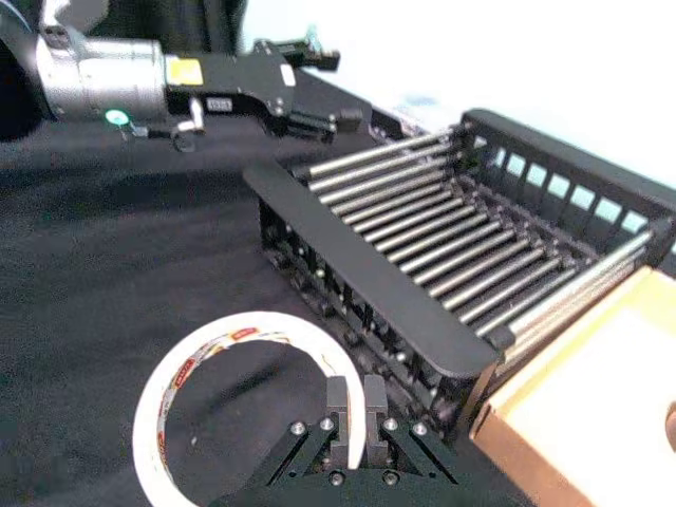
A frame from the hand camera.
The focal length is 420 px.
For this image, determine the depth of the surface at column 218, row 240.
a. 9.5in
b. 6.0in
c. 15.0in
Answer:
c. 15.0in
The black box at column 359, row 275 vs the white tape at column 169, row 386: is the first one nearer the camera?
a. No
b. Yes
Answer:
a. No
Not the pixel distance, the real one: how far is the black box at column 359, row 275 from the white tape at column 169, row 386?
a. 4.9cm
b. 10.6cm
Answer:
b. 10.6cm
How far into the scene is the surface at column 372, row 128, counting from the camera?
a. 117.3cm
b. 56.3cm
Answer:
b. 56.3cm
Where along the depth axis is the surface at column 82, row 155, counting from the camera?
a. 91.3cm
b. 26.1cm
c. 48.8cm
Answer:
c. 48.8cm
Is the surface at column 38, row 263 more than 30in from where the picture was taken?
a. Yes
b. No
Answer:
b. No
